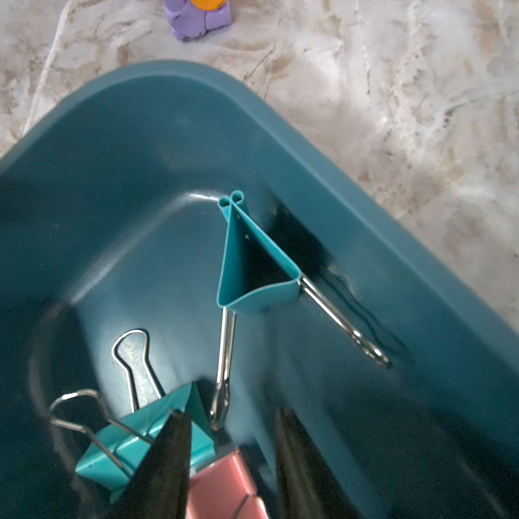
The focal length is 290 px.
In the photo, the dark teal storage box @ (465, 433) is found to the right of the gripper.
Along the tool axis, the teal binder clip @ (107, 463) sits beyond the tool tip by 0.5 cm.
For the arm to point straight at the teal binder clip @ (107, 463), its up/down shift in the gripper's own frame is 3.0 cm down.
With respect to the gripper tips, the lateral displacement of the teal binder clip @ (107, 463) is 5.0 cm left.
